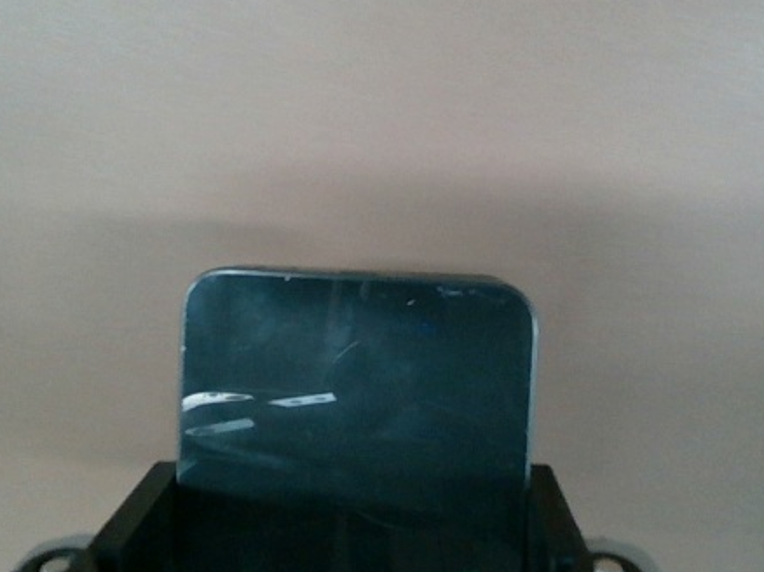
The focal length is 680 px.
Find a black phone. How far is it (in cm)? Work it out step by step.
Location: (353, 464)
Opposite edges: (178, 460), (528, 472)
Size in the image = sqrt((528 - 178)**2 + (472 - 460)**2) = 350 px
Physical size ~ 7.4 cm
Distance = focal length * physical size / size in the image = 680 * 7.4 / 350 = 14.4 cm
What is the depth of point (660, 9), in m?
0.213
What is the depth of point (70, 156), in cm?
21.2
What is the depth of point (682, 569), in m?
0.258
